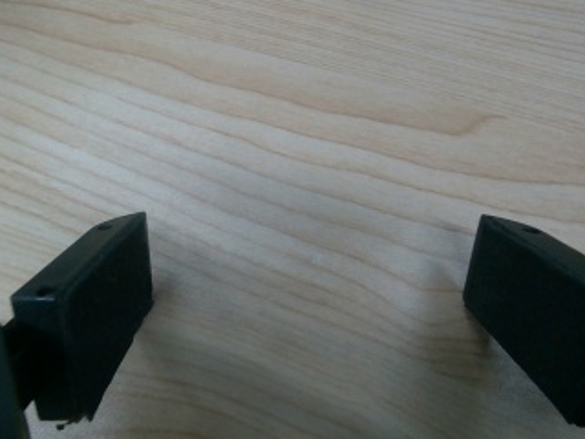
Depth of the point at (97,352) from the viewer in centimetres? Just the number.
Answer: 6.6
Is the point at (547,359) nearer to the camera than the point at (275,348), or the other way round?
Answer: point at (547,359)
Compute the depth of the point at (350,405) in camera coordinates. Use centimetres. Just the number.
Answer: 9.0
